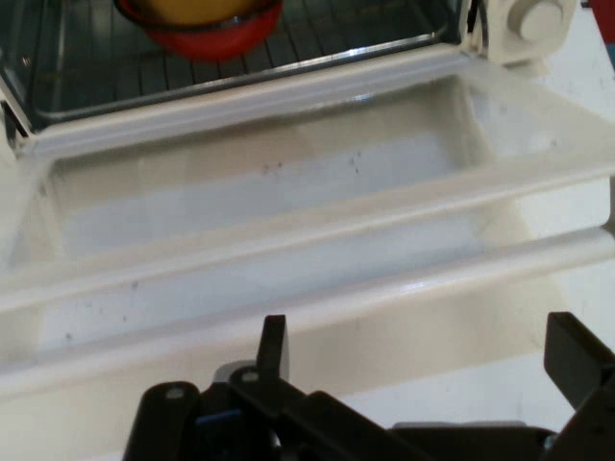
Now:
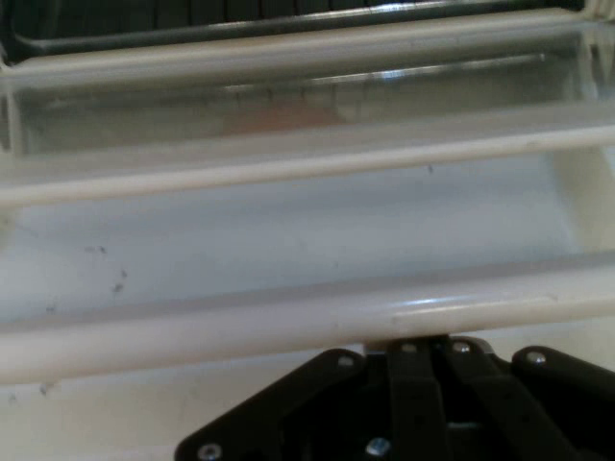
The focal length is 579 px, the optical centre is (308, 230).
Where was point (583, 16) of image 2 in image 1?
[461, 49]
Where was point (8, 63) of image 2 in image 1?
[33, 132]
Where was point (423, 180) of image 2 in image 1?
[352, 188]
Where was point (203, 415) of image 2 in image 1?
[205, 369]
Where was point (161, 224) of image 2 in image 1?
[162, 240]
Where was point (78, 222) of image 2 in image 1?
[99, 245]
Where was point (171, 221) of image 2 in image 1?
[168, 238]
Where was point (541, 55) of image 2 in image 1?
[433, 84]
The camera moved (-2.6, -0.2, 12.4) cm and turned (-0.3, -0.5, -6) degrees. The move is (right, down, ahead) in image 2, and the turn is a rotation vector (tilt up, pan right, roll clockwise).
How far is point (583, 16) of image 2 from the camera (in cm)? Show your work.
Same point in image 1: (461, 49)
Lens distortion: small
Without the rotation = (461, 49) rotated by (0.3, 0.5, 6) degrees = (485, 63)
Shift in x = 485 - 583 = -98 px
Pixels from centre = 485 - 308 = 177 px
Depth = (focal length × move right - pixels from centre × move ahead) / shift = (579 × (-2.6) - 177 × 12.4) / (-98) = (-1505.4 - 2194.8) / (-98) = -3700.2 / (-98) = 37.8 cm
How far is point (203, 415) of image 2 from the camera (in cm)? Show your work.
Same point in image 1: (205, 369)
Lens distortion: small
Without the rotation = (205, 369) rotated by (0.3, 0.5, 6) degrees = (197, 354)
Shift in y = 354 - 415 = -61 px
Pixels from centre = 354 - 230 = 124 px
Depth = (focal length × move down - pixels from centre × move ahead) / shift = (579 × (-0.2) - 124 × 12.4) / (-61) = (-115.8 - 1537.6) / (-61) = -1653.4 / (-61) = 27.1 cm
